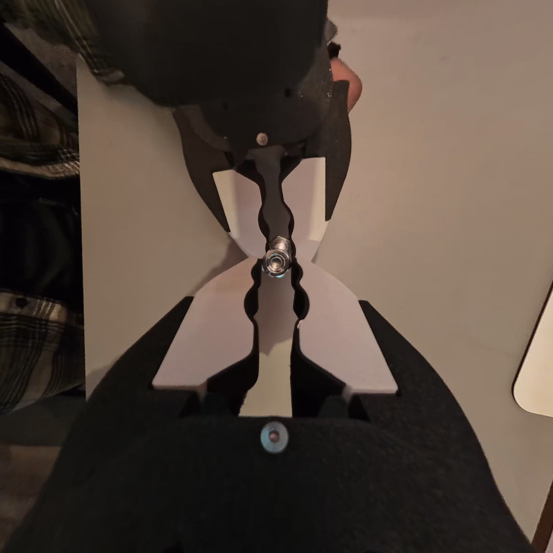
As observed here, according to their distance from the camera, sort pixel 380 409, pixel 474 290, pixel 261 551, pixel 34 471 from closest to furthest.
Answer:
pixel 261 551 → pixel 380 409 → pixel 474 290 → pixel 34 471

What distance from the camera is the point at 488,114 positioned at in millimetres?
226

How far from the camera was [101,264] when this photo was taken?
10.38 inches

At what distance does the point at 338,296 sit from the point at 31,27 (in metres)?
0.358

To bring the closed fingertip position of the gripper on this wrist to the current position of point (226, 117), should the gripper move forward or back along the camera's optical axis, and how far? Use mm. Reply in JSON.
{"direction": "back", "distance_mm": 28}

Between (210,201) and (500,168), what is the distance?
0.286m

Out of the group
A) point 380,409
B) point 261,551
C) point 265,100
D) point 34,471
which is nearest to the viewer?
point 261,551

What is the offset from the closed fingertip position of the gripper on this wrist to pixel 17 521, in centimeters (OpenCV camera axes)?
(-138.4, 132.1, 109.8)

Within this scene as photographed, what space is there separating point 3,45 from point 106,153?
0.953ft

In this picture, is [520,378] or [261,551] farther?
[520,378]

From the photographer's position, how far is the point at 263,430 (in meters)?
0.050

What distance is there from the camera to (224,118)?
11.6 centimetres

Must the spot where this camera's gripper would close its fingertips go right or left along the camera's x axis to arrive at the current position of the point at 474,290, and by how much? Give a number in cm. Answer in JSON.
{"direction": "right", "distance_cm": 21.5}

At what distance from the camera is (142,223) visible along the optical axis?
0.838ft

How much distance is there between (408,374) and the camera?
0.067 metres

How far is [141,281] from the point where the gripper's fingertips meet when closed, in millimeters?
197

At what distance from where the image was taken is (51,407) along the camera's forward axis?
345 millimetres

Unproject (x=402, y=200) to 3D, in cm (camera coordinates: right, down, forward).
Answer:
(13.1, -7.9, 24.1)

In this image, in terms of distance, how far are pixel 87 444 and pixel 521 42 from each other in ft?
1.330

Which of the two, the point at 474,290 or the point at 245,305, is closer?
the point at 245,305

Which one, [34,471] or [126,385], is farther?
[34,471]

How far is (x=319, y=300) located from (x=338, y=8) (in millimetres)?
291

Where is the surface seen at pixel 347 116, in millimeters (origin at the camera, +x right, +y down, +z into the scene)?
(36, -81, 118)

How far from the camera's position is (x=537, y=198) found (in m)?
0.235

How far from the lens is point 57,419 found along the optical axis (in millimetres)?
345

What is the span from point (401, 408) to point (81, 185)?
33.7cm

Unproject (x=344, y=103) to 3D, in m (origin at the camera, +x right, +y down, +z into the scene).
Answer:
(0.034, -0.085, 0.115)
